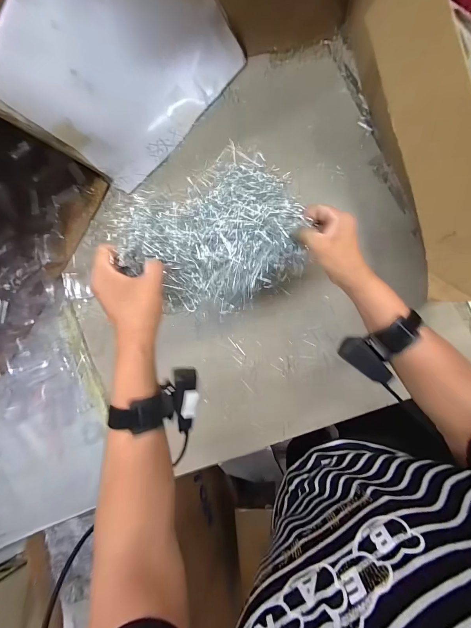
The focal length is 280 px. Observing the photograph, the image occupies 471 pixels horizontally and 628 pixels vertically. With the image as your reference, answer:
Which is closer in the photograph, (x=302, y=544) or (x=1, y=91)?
(x=302, y=544)

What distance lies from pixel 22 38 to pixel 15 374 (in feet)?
2.060

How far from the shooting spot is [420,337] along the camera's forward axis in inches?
12.42

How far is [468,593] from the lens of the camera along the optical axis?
0.615 feet

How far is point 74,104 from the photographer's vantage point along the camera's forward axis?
0.527m

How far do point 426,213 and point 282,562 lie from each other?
391mm

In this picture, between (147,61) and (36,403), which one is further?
(36,403)

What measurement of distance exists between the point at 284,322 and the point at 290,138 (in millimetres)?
374

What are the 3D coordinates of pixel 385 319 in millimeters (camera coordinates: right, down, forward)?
(181, 4, 328)

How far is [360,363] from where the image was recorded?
0.351m

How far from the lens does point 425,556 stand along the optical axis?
217mm

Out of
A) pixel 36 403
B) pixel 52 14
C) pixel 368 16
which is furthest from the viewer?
pixel 36 403

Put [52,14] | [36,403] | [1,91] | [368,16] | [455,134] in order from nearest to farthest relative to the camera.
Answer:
[455,134]
[368,16]
[52,14]
[1,91]
[36,403]

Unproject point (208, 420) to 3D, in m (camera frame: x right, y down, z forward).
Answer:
(-0.052, 0.217, 0.634)

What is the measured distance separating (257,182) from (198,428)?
0.512m

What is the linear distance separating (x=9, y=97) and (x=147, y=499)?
2.229ft

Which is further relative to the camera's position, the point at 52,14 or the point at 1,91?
the point at 1,91

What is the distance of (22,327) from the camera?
2.250 feet

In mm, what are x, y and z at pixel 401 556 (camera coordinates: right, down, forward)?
(127, 180, 225)

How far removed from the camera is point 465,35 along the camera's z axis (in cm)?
30.9

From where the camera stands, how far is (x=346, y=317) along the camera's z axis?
1.695 ft

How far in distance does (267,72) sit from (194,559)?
116.4 cm

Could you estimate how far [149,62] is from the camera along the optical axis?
1.623 ft
